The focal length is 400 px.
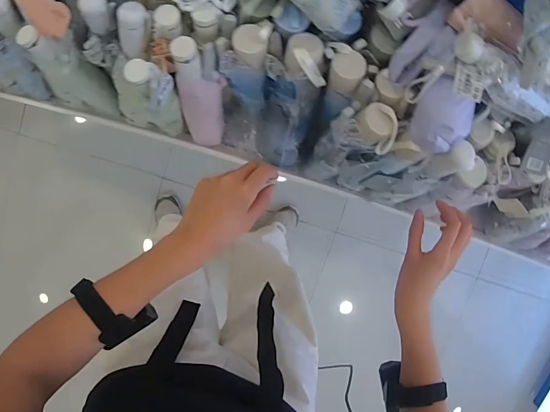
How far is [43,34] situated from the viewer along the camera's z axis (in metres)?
0.398

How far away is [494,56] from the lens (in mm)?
346

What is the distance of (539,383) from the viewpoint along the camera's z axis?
1585mm

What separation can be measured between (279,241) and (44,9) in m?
1.011

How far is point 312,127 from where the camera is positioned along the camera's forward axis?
556mm

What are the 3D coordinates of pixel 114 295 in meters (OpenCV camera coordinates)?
(-0.152, 0.087, 0.355)

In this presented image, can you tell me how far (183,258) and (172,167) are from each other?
0.999 metres

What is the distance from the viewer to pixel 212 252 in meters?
0.383

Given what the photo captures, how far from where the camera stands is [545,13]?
284 millimetres

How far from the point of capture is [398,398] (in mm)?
427

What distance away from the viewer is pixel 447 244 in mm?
416

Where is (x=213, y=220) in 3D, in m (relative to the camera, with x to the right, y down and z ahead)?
(-0.060, 0.014, 0.387)

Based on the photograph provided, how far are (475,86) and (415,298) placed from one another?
0.775 ft

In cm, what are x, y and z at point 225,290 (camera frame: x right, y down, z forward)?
(-13.3, 23.2, 107.1)

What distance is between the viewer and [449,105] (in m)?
0.371
